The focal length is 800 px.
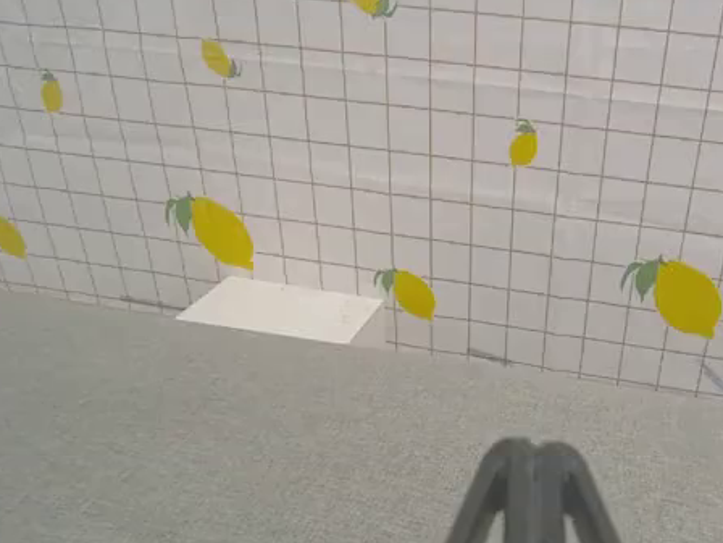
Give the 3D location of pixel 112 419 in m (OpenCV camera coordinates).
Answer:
(-0.119, 0.073, 0.406)

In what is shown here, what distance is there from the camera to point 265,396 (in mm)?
416

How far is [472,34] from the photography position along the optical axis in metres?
0.799

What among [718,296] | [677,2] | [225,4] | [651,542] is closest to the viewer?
[651,542]

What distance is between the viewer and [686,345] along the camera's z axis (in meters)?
0.827

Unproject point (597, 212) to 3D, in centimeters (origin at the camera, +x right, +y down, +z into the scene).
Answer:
(24.4, -6.2, 81.4)

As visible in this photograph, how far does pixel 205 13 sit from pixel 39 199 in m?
0.354

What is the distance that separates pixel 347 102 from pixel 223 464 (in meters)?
0.578

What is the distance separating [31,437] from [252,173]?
0.593 metres

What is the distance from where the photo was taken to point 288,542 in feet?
1.037

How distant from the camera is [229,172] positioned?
967 millimetres

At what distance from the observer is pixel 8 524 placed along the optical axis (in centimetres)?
33.9

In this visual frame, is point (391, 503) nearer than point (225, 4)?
Yes

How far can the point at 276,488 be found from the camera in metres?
0.346

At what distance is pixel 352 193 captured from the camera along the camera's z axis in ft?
3.008

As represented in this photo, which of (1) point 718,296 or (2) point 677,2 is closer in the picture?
(2) point 677,2

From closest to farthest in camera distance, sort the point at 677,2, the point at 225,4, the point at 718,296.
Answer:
the point at 677,2 < the point at 718,296 < the point at 225,4

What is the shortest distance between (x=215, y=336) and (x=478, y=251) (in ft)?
1.509

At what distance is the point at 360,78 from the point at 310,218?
6.83 inches

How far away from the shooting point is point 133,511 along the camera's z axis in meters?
0.340

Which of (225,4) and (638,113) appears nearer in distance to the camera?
(638,113)

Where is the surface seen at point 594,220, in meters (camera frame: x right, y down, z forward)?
(0.243, -0.054, 0.820)

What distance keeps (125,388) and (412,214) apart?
515mm
